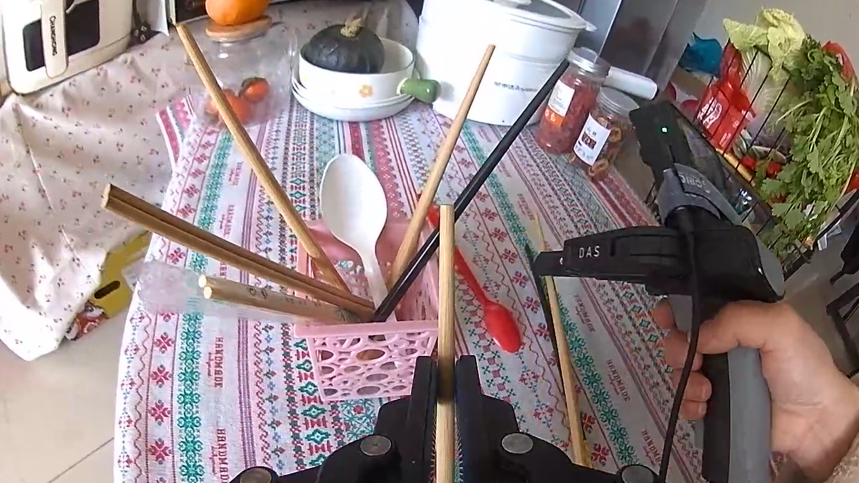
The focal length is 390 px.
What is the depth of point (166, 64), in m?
0.413
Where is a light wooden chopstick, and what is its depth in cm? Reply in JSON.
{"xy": [267, 180], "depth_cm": 16.2}
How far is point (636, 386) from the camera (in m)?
0.305
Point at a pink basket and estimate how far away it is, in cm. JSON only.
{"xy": [358, 360], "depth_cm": 21.2}
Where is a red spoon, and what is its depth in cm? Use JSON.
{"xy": [498, 320], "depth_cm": 31.4}
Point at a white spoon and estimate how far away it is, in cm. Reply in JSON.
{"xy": [355, 209], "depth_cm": 21.1}
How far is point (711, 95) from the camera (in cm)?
46.9
